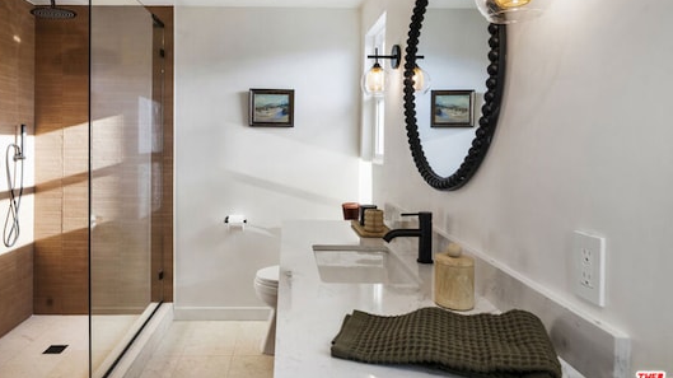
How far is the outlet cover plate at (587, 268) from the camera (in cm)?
90.4
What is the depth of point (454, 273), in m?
1.186
